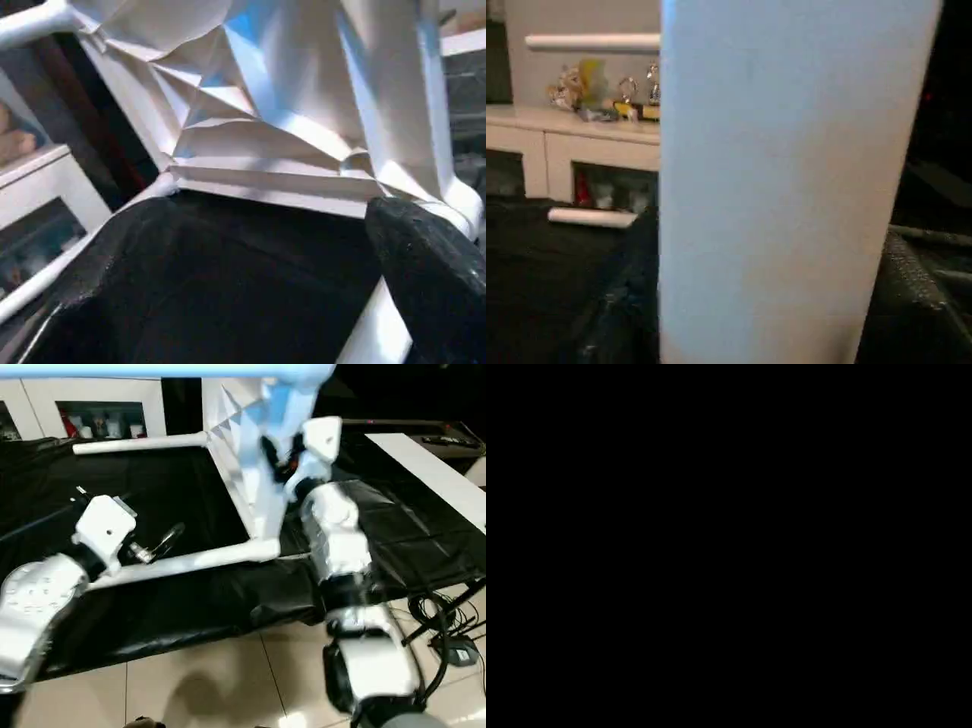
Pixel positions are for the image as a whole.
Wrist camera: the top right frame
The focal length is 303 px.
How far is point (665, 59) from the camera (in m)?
0.051
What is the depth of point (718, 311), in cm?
6.3
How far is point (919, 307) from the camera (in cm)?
6.0
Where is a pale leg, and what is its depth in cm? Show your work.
Location: (790, 183)
Edges: (660, 180), (898, 182)
Apparent size = sqrt((898 - 660)^2 + (182 - 180)^2) = 238 px
Real size: about 4.5 cm
Depth = focal length * real size / apparent size = 303 * 4.5 / 238 = 5.7 cm
